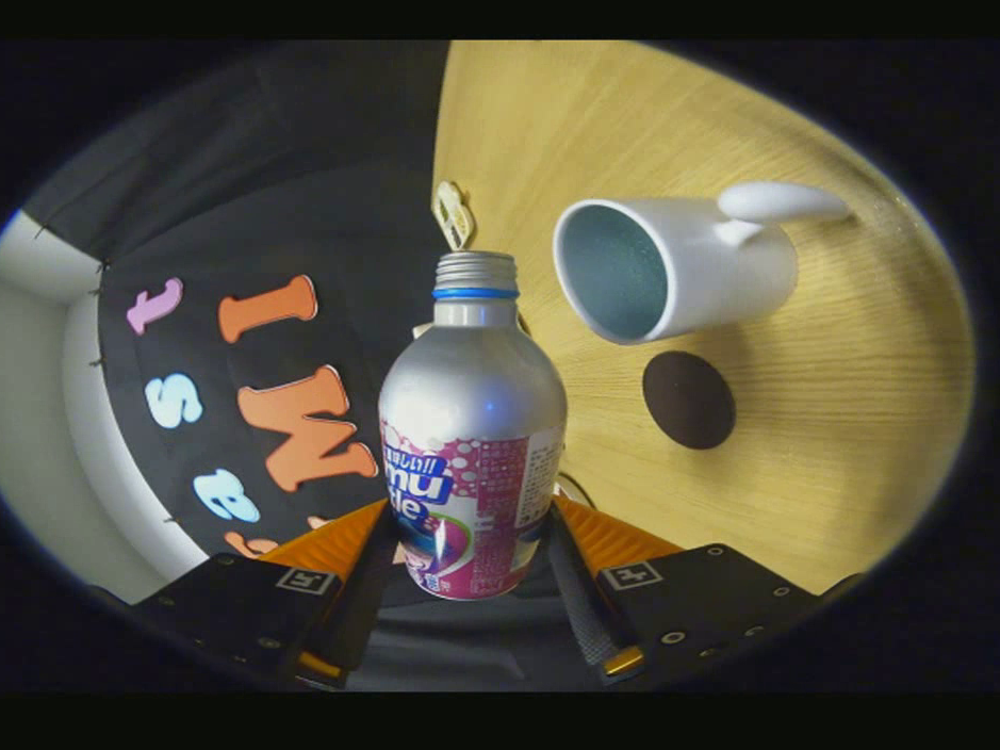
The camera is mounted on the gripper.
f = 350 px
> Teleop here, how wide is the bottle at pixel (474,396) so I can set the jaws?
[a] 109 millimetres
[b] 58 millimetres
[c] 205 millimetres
b
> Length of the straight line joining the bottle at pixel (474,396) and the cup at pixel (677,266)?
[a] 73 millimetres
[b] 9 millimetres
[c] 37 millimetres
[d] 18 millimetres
a
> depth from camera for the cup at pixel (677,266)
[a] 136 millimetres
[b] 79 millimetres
b
